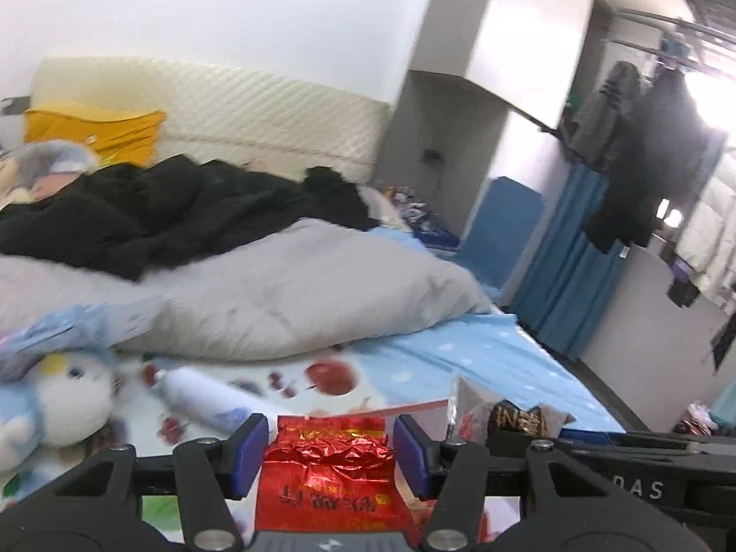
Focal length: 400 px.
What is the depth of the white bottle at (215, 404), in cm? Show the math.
Physical size ≈ 5.9 cm
Opposite edges: (207, 423), (225, 383)
Size in pixels = sqrt((225 - 207)^2 + (423 - 383)^2) = 44 px
Distance = focal length * physical size / size in pixels = 400 * 5.9 / 44 = 53.6 cm
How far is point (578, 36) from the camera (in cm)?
140.0
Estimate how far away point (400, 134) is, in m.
1.961
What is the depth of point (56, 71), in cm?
111.8
